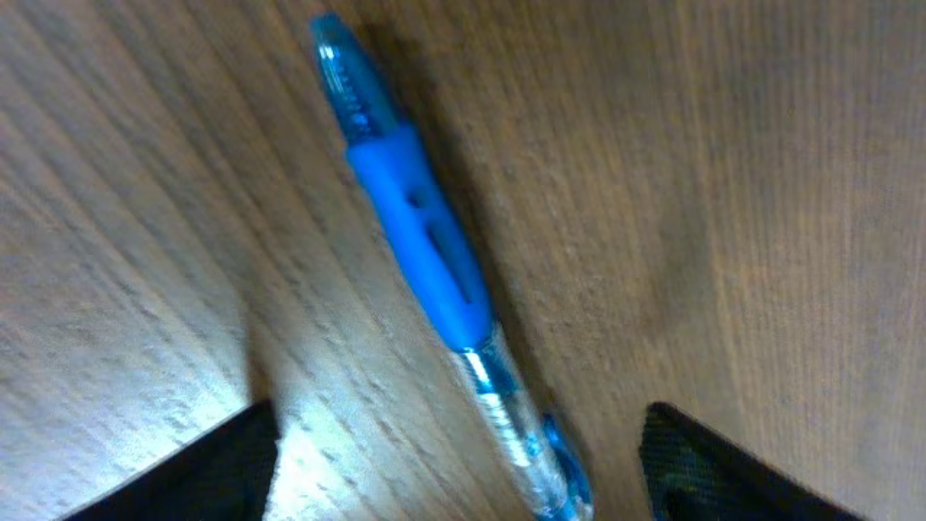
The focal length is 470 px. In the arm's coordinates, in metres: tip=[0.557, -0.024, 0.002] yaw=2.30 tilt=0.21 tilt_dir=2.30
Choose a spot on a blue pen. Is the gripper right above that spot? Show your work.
Blue pen: pixel (431, 251)
Spot straight below the gripper: (449, 390)
Offset right in the picture ~ -0.005 m
Offset up in the picture ~ 0.039 m
Picture right, in the arm's axes = (cos(yaw), sin(yaw)) = (cos(2.30), sin(2.30)) = (-0.666, 0.746)
Picture up, in the arm's axes = (-sin(yaw), cos(yaw)) = (-0.746, -0.666)
Move = offset right * picture right + offset up * picture up = -0.005 * (-0.666, 0.746) + 0.039 * (-0.746, -0.666) = (-0.026, -0.030) m
New position = tip + move = (0.557, -0.024) + (-0.026, -0.030) = (0.531, -0.054) m
Length of the move = sqrt((-0.026)**2 + (-0.030)**2) = 0.040 m
Lined up (within 0.02 m)? 0.040 >= 0.02, so no
